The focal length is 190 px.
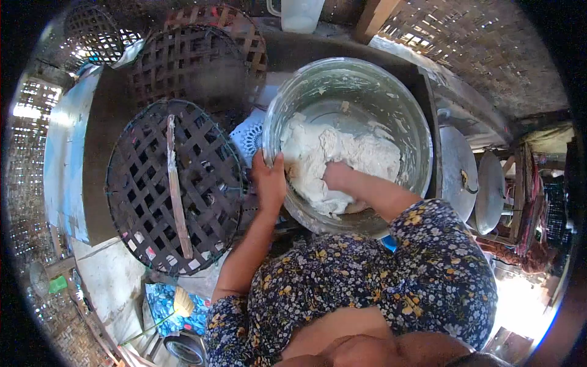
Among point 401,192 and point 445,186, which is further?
point 445,186

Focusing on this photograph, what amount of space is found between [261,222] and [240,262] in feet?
0.279

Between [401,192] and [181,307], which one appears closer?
[401,192]

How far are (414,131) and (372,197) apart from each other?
0.242 meters

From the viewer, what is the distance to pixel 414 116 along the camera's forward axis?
0.391m

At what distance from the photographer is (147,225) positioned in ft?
0.972

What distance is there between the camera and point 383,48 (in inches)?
17.08

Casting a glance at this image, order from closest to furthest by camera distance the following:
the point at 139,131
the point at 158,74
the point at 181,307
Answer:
1. the point at 139,131
2. the point at 158,74
3. the point at 181,307

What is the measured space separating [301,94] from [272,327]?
475mm

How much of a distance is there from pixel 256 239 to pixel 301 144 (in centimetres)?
24.5

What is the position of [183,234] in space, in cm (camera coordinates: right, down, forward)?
(-20.2, 9.2, 29.4)

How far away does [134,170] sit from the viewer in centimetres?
28.8

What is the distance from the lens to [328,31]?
0.409 m

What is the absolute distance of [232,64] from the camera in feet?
1.194

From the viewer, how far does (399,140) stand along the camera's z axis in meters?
0.481

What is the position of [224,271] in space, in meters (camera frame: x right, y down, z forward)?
(-0.126, 0.160, 0.302)

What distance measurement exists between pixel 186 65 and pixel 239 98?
17.0 cm

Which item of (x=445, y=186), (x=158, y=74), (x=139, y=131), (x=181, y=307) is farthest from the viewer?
(x=181, y=307)

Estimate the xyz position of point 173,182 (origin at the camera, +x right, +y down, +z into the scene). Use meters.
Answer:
(-0.219, -0.003, 0.292)

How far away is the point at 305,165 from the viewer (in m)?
0.442

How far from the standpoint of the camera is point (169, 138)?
289 millimetres

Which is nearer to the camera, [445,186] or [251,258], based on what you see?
[251,258]

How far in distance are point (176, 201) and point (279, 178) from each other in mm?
196
